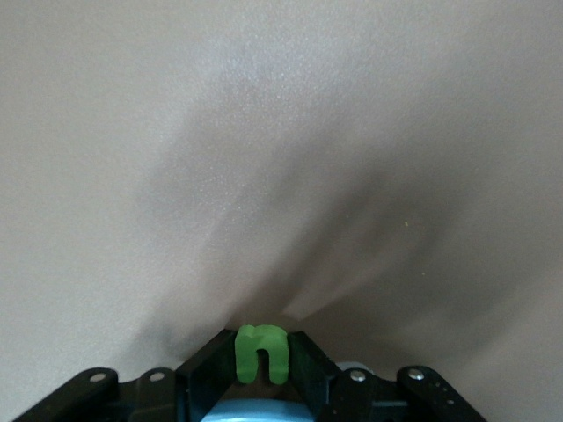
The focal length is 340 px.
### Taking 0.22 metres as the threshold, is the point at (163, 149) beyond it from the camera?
no

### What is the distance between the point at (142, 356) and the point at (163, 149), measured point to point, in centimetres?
around 9.3 centimetres

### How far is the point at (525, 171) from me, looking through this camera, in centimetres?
around 12.8 centimetres

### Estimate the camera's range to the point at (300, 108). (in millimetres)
around 127 millimetres

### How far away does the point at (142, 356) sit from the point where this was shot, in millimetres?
around 153 millimetres

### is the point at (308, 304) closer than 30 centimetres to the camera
yes

